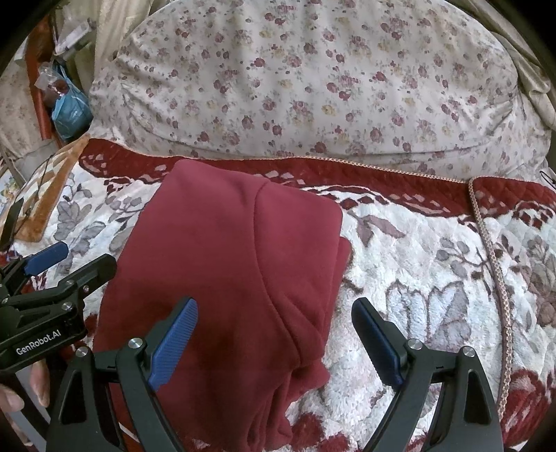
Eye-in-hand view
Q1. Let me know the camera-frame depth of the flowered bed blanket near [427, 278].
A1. approximately 7.6 inches

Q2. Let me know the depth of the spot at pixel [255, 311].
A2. approximately 4.9 inches

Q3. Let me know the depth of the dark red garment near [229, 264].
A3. approximately 5.8 inches

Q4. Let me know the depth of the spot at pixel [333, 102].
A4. approximately 13.6 inches

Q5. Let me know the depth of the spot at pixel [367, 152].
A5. approximately 14.3 inches

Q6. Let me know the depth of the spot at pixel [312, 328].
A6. approximately 4.6 inches

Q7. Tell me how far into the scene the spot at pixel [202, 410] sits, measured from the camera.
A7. approximately 3.8 inches

